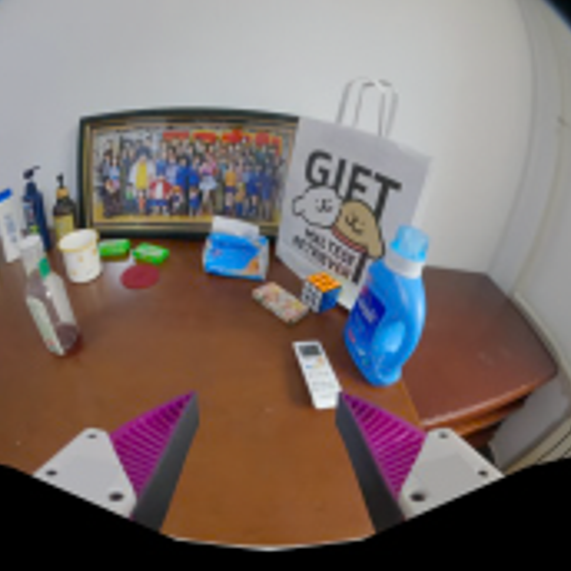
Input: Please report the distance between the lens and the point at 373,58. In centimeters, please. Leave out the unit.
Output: 57.2
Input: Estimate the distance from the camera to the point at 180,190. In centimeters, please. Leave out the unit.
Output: 67.4
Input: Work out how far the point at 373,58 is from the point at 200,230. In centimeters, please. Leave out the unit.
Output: 68.1
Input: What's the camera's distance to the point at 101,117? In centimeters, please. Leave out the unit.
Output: 51.7
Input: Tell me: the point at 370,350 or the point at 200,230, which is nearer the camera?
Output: point at 370,350
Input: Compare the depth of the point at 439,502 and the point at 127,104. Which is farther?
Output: point at 127,104
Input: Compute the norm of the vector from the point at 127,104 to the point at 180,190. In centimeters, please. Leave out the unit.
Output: 30.0
